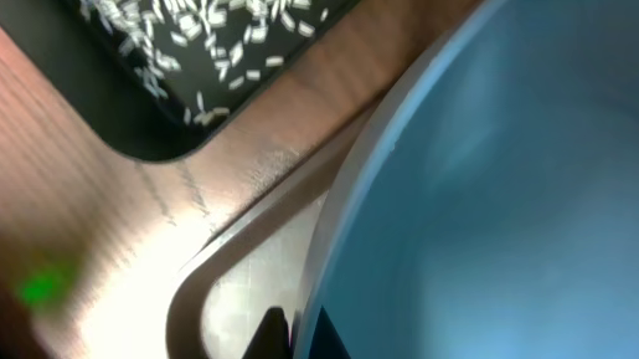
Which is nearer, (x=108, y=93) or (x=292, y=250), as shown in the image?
(x=108, y=93)

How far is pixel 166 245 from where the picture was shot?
175 mm

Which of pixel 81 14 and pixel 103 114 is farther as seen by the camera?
pixel 81 14

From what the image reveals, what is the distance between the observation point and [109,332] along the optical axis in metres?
0.18

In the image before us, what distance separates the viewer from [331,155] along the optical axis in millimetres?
164

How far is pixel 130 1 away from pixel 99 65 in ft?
0.09

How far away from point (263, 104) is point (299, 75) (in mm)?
19

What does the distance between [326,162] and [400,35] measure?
0.06 metres

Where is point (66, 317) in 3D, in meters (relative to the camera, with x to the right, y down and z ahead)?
(-0.123, 0.067, 0.183)

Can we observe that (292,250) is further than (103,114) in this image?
Yes

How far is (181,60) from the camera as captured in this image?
159 mm

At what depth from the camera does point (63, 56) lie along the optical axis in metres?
0.14

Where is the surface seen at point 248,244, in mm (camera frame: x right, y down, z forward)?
(-31, 28, 171)

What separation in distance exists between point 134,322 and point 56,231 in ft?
0.18

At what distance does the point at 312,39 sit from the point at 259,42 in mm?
20

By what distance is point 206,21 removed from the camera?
156mm

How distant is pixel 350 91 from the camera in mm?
159

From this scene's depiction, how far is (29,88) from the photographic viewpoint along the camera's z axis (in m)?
0.17

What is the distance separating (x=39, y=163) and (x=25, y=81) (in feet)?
0.12

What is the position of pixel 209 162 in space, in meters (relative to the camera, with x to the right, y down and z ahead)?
(-0.047, -0.007, 0.167)

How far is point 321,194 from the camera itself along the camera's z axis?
0.545 ft
